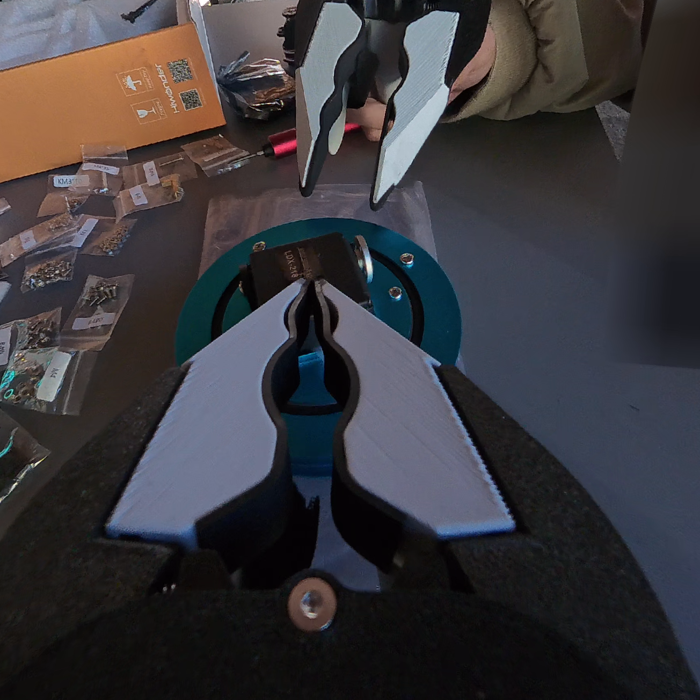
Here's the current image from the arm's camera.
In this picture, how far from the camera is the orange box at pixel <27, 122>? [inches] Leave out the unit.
13.2

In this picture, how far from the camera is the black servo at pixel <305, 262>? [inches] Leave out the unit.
6.5

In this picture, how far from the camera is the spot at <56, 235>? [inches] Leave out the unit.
12.6

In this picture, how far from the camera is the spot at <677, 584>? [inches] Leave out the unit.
7.7

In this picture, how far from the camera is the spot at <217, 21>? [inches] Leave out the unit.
20.5

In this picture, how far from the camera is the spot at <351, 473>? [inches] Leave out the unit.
2.9

